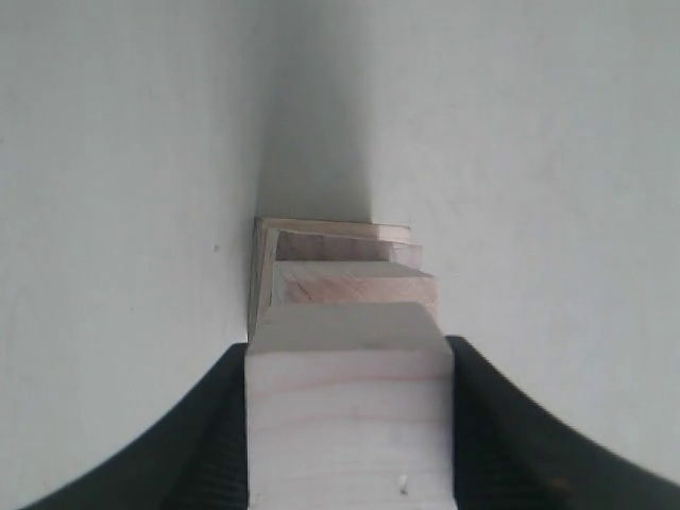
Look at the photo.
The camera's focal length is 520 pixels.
Q: Distance of pixel (180, 425) from the lens, in cm?
A: approx. 8.3 cm
Q: Which object lies further away from the lens, pixel (17, 155) or the smallest cube near (350, 436)?
A: pixel (17, 155)
Q: is pixel (578, 84) behind pixel (38, 96) depth-wise
A: yes
Q: How far is pixel (111, 327) from the smallest cube near (350, 436), in cm?
A: approx. 26.5 cm
Q: Tell me how far into the scene pixel (133, 85) sits, measured from the camera. [cm]
A: approx. 32.6 cm
Q: How far is pixel (608, 198) from where the picture was taken, in cm?
A: approx. 39.6 cm
